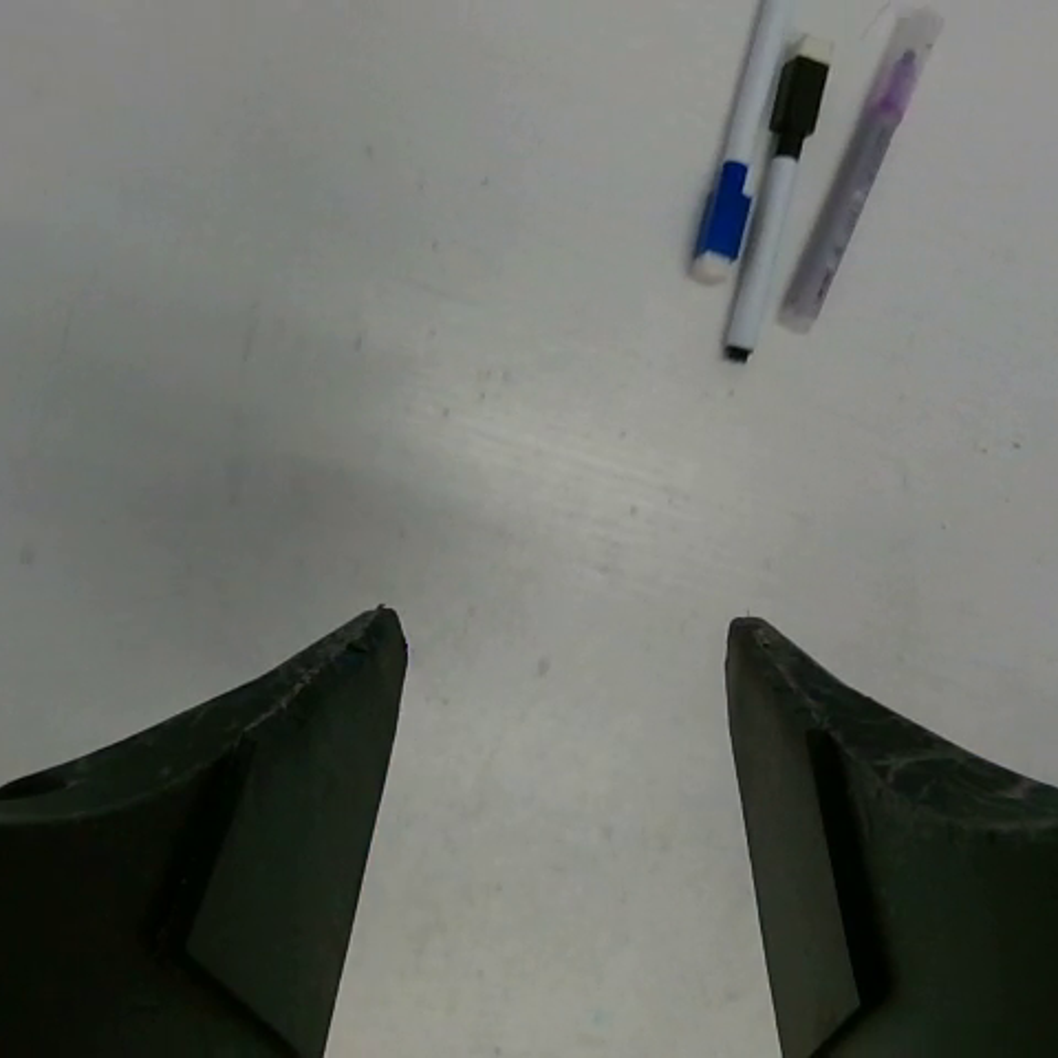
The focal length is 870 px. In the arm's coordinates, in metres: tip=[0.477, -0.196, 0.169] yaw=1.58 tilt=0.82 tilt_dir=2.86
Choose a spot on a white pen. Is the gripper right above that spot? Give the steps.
White pen: at (807, 71)
Going straight down, the gripper lands at: (448, 541)
Error right in the picture: about 0.122 m
Error up in the picture: about 0.160 m
Picture right, in the arm's axes = (cos(yaw), sin(yaw)) = (cos(1.58), sin(1.58)) = (-0.009, 1.000)
Picture up, in the arm's axes = (-sin(yaw), cos(yaw)) = (-1.000, -0.009)
Move = error right * picture right + error up * picture up = 0.122 * (-0.009, 1.000) + 0.160 * (-1.000, -0.009) = (-0.161, 0.121) m
Target = tip + move = (0.477, -0.196) + (-0.161, 0.121) = (0.316, -0.075) m
Length of the move = sqrt((-0.161)^2 + 0.121^2) = 0.201 m
Lined up (within 0.02 m)? 0.201 >= 0.02, so no
